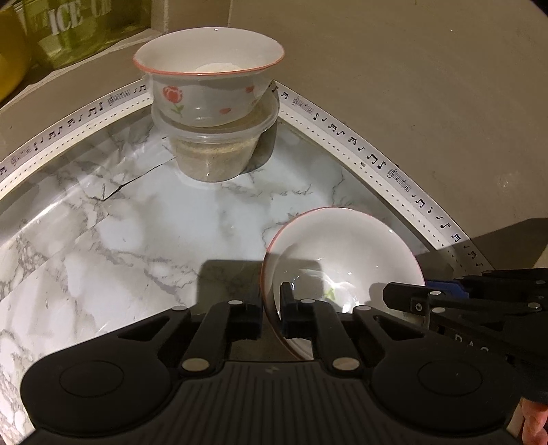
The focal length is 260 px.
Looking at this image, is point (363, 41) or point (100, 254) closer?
point (363, 41)

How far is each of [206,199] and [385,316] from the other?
0.631ft

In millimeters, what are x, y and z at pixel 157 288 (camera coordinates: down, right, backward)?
(46, -90, -184)

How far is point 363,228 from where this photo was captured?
17.3 centimetres

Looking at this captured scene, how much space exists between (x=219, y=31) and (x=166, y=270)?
0.219m

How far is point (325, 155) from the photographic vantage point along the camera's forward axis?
8.91 inches

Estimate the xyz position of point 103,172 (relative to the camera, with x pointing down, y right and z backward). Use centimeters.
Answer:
(-6.0, -17.8, -22.4)

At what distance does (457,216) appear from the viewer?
0.175 m

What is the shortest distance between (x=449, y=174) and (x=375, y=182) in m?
0.067

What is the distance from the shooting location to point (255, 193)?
0.248 meters

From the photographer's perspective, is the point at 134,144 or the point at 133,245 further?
the point at 134,144

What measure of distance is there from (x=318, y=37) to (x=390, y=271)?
0.653ft

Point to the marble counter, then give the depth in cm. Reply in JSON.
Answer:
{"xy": [120, 239], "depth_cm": 19.7}

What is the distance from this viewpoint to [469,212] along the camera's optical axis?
0.164 m

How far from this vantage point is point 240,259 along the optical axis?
0.692 ft

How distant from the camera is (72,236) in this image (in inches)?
7.37

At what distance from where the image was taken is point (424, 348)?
0.060 metres
